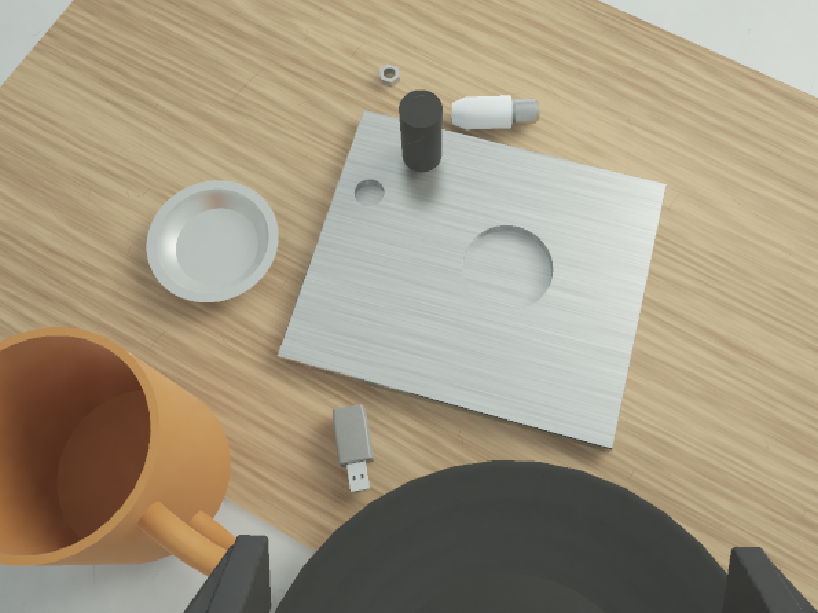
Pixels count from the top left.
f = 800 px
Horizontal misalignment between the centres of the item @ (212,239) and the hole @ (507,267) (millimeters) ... 139 mm
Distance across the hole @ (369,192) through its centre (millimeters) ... 14 mm
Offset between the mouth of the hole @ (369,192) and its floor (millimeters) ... 6 mm
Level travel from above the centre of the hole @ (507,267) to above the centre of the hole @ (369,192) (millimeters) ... 76 mm
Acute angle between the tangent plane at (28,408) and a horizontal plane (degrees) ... 90°
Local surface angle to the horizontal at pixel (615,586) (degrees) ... 21°
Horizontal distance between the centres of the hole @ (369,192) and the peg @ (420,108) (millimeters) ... 33 mm
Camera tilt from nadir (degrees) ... 17°
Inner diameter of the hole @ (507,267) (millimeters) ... 42 mm
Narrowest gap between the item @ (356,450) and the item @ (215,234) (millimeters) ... 69 mm
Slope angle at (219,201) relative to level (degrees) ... 45°
